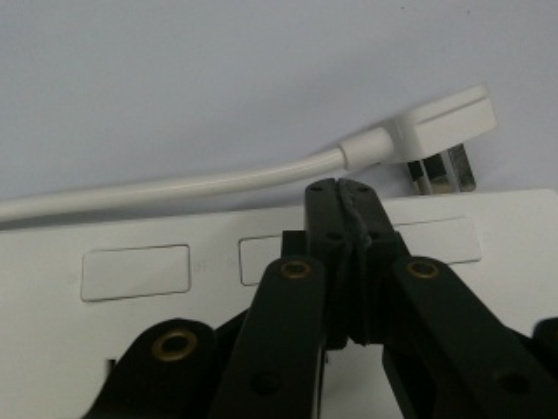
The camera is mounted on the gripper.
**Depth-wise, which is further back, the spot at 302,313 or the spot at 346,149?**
the spot at 346,149

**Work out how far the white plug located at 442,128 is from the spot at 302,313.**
8.5 centimeters

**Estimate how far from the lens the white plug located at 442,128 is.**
11.7 centimeters

